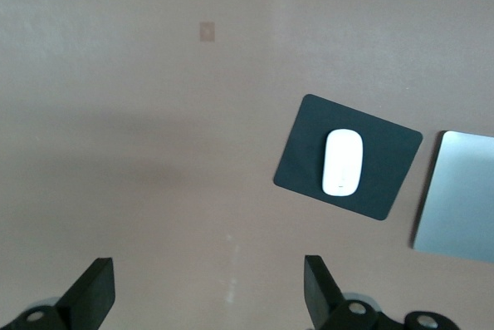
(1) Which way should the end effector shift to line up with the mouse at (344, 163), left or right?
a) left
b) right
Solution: b
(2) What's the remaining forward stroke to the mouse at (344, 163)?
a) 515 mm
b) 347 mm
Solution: b
